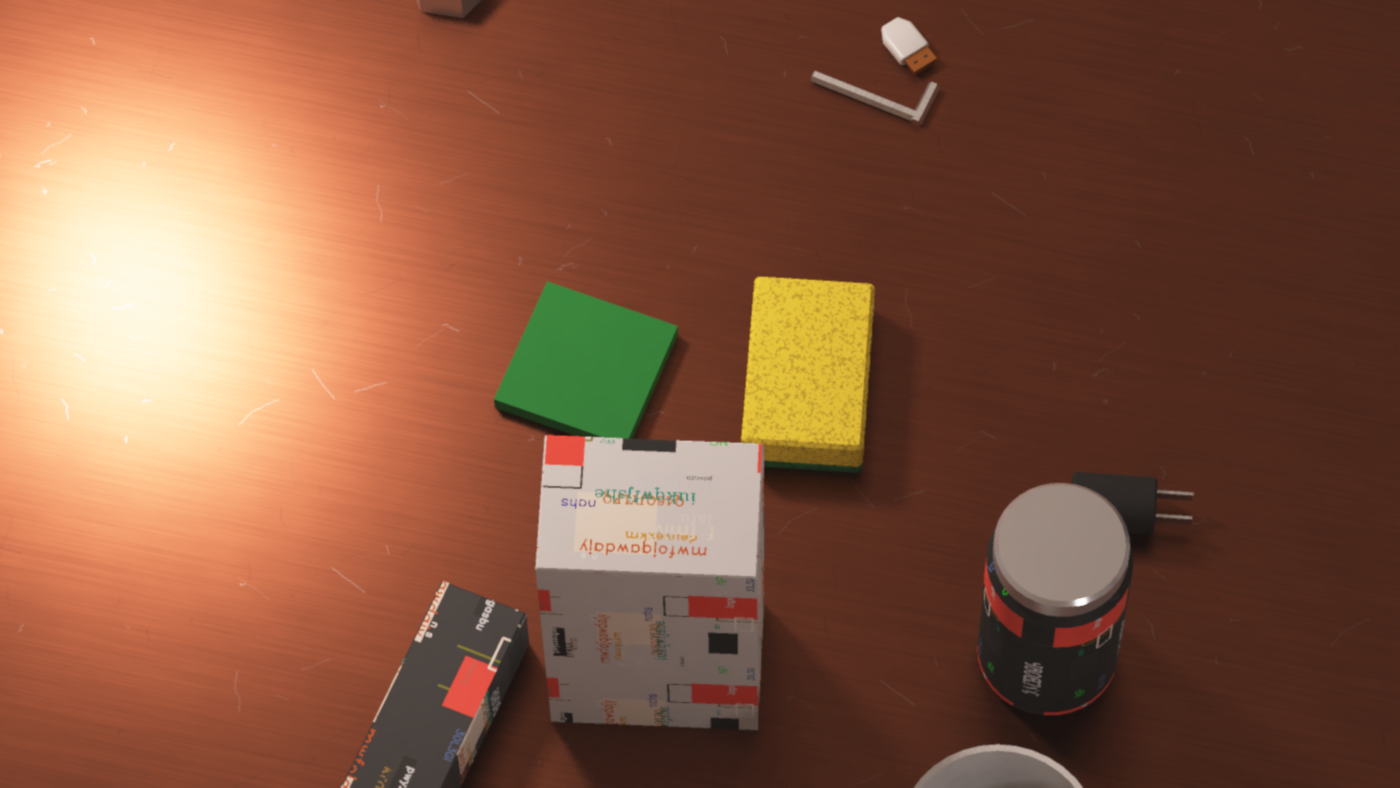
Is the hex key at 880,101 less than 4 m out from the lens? Yes.
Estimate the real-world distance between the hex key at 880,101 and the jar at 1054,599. 0.36 m.
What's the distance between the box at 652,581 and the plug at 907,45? 0.42 m.
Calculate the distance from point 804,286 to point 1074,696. 0.25 m.
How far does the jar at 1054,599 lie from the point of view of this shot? 2.21 m.
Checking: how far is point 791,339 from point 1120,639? 0.23 m.
